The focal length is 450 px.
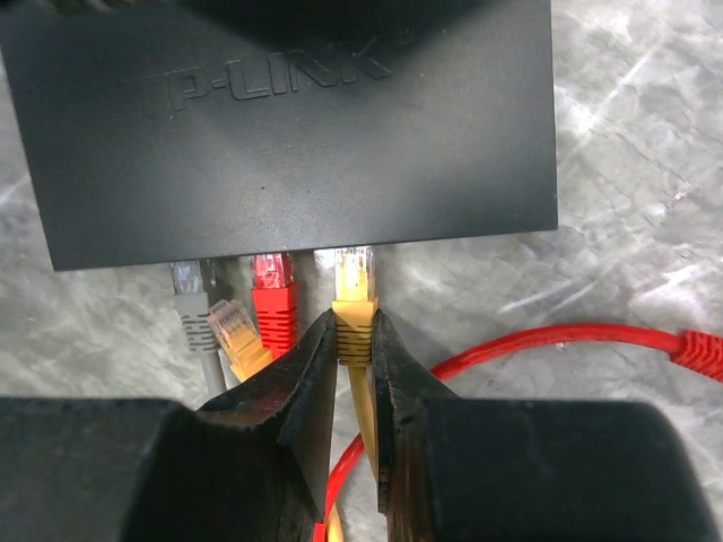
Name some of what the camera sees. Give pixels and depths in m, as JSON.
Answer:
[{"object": "yellow plug", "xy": [354, 282], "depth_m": 0.141}, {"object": "black switch", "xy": [282, 124], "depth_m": 0.127}]

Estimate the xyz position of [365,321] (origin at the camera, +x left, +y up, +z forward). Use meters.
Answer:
(0.001, -0.017, 0.141)

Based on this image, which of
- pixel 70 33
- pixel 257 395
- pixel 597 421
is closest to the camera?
pixel 597 421

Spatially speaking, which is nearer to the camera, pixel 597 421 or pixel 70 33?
pixel 597 421

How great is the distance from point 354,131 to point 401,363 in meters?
0.065

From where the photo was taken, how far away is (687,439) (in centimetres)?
14.5

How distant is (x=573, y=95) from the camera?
0.430 feet

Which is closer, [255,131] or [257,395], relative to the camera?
[257,395]

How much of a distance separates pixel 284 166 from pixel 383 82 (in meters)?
0.037

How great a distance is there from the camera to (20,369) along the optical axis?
19.1 cm

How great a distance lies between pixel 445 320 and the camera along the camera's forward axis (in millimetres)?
152

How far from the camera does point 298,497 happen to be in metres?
0.077

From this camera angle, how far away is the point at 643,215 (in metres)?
0.134

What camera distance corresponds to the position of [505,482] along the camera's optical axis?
30mm

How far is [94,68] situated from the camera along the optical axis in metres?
0.130

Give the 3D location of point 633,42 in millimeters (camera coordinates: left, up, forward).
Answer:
(-75, 65, 126)

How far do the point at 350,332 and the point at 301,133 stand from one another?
0.062m

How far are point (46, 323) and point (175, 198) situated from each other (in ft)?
0.325
